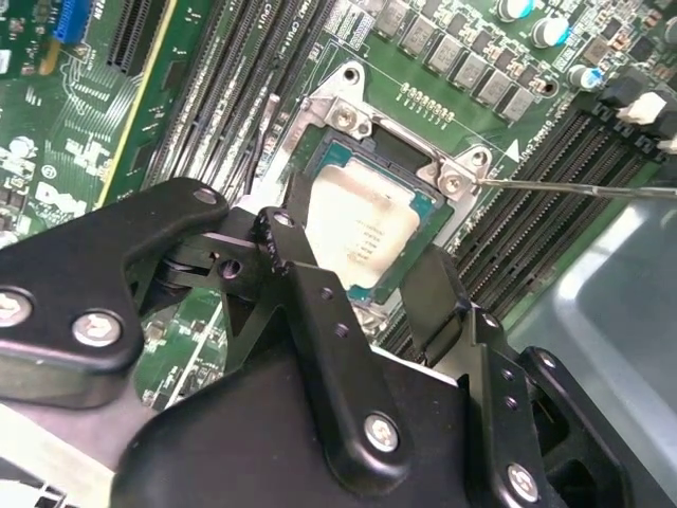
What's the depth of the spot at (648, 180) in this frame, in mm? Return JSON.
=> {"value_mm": 160}
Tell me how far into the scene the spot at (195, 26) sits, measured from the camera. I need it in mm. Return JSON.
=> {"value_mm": 127}
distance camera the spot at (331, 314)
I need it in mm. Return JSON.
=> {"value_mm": 80}
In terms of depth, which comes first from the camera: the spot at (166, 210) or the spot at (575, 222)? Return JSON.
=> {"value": "spot at (166, 210)"}
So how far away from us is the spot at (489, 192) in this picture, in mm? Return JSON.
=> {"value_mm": 163}
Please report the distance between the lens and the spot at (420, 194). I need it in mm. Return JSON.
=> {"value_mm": 160}
